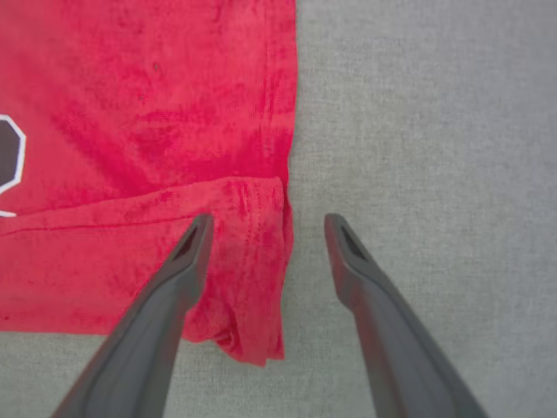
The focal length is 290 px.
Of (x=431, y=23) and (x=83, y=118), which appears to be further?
(x=431, y=23)

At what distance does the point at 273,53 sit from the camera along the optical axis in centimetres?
15.5

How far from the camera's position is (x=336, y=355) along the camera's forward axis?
0.153 metres

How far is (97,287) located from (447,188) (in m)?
0.190

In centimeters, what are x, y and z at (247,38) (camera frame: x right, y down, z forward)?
(-1.7, -9.5, 15.5)

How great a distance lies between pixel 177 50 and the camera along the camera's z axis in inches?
5.91

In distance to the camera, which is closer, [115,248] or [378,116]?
[115,248]

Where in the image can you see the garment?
(127, 116)

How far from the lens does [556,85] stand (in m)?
0.179

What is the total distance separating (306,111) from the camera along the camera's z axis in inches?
6.16

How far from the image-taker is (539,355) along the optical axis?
165 mm

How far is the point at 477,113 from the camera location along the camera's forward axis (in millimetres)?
169

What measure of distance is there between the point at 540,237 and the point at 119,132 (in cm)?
24.2

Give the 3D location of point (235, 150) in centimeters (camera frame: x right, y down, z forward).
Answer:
(-2.2, -3.0, 14.6)

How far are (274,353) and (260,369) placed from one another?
1.5 centimetres

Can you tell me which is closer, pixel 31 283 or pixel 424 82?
pixel 31 283

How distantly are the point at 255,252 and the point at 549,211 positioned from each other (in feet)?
0.577

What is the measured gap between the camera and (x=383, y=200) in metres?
0.157
